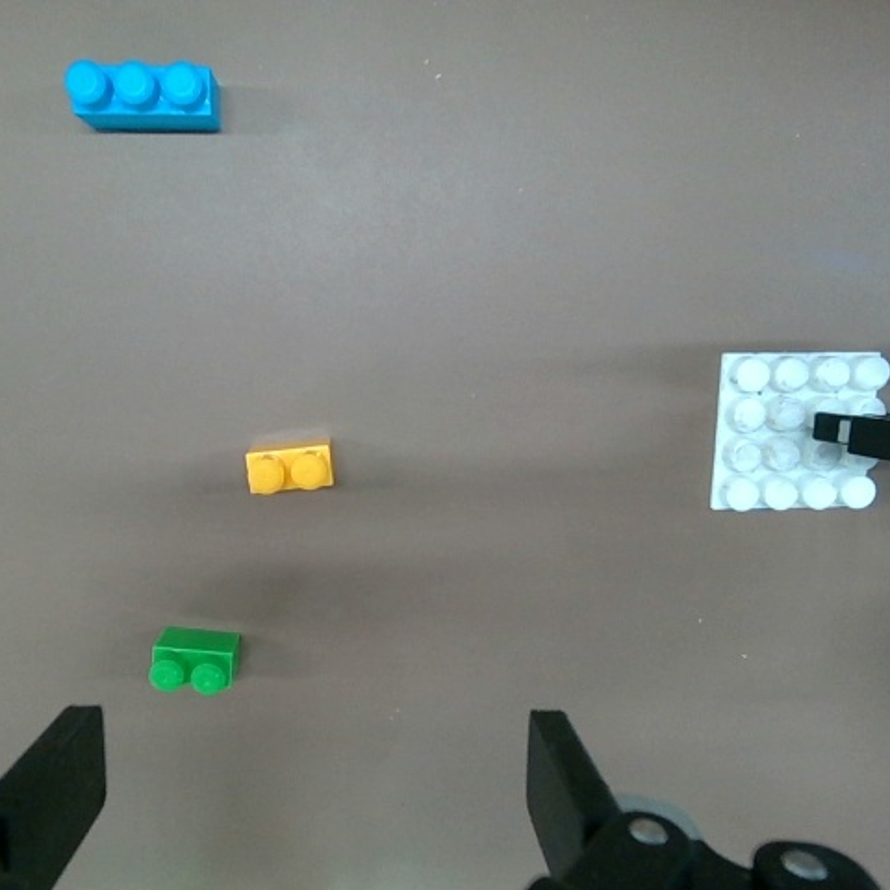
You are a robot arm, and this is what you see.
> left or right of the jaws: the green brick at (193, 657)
That's left.
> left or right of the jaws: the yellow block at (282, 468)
That's left.
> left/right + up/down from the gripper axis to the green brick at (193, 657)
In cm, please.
Move 12.4 cm left and 13.1 cm down.
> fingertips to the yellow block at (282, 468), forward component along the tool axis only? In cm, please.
36.9 cm in the pointing direction.
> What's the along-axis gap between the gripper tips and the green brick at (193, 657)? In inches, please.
Approx. 15.1 in.
